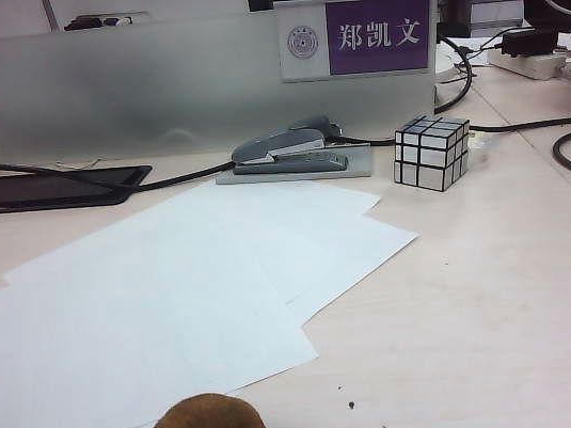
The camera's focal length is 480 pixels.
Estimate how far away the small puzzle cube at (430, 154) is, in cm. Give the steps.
Actual span ≈ 7.6 cm
Opposite edges: (430, 188), (432, 116)
Span in pixels = sqrt((432 - 430)^2 + (188 - 116)^2) = 72 px
Distance = focal length * actual span / span in pixels = 480 * 7.6 / 72 = 50.7 cm
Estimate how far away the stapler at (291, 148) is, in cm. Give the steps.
Actual span ≈ 16.7 cm
Opposite edges: (234, 152), (367, 144)
Span in pixels = sqrt((367 - 234)^2 + (152 - 144)^2) = 133 px
Distance = focal length * actual span / span in pixels = 480 * 16.7 / 133 = 60.3 cm
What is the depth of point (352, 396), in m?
0.28
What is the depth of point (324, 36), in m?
0.57
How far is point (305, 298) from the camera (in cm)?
36.3
